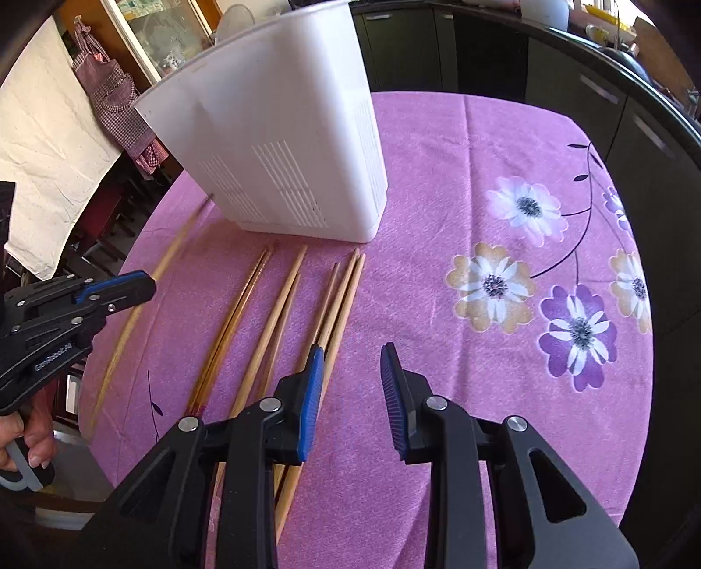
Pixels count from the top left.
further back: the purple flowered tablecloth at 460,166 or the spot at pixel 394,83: The spot at pixel 394,83.
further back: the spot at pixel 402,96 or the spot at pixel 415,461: The spot at pixel 402,96.
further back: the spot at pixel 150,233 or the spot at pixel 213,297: The spot at pixel 150,233.
